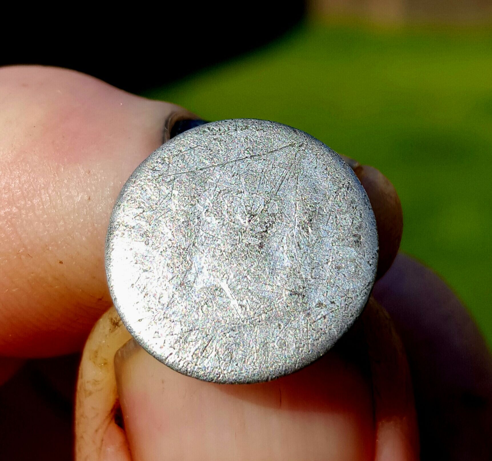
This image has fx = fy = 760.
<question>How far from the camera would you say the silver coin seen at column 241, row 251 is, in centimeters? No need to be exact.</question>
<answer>5</answer>
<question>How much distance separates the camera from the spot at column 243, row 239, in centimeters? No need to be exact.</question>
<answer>5</answer>
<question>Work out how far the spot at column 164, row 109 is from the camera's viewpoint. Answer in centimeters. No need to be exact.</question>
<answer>6</answer>
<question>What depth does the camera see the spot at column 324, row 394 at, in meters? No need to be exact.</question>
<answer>0.06</answer>
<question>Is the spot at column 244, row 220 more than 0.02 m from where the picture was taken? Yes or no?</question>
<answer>Yes.</answer>
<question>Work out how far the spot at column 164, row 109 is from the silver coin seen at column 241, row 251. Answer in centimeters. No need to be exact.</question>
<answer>2</answer>
